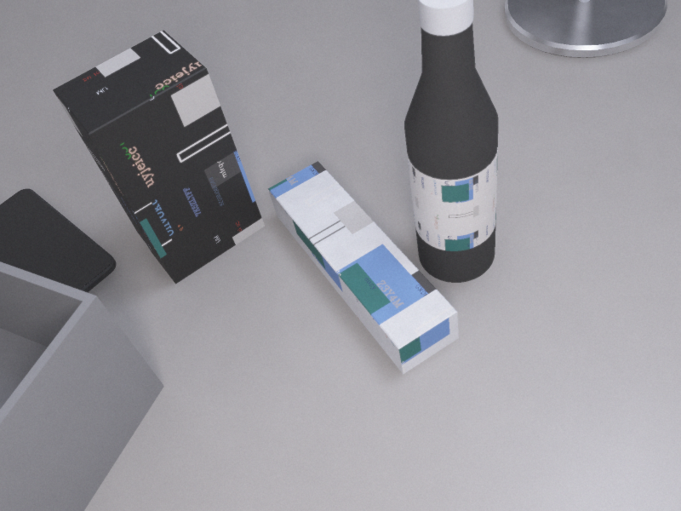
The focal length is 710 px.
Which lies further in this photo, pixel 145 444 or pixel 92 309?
pixel 145 444

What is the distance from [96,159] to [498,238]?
31.4cm

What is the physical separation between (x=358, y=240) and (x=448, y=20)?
20.1 cm

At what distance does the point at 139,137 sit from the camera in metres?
0.483

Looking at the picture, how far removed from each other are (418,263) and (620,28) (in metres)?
0.323

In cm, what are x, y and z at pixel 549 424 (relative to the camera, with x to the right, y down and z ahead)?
(13.8, 11.1, 47.0)

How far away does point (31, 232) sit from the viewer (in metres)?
0.642

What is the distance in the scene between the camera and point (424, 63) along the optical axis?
416mm

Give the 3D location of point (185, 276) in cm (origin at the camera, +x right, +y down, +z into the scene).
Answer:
(-12.9, 1.7, 59.1)

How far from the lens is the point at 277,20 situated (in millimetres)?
801

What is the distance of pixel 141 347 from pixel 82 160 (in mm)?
244

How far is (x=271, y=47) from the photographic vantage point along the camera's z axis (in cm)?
77.2

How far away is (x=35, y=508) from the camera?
17.23 inches

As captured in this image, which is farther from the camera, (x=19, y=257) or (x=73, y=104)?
(x=19, y=257)

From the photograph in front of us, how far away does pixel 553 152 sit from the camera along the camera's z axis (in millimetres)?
616

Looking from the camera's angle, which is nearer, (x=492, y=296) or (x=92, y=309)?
(x=92, y=309)

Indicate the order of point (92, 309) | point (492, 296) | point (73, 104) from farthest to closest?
point (492, 296)
point (73, 104)
point (92, 309)

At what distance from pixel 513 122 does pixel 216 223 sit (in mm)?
282

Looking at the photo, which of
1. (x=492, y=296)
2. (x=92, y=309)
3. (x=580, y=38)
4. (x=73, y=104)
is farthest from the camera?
(x=580, y=38)

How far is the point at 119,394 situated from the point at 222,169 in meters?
0.182

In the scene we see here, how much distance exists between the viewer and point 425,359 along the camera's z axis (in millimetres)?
512

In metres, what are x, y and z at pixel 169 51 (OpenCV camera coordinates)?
(-0.120, -0.143, 0.501)

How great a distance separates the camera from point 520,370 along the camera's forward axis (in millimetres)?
496
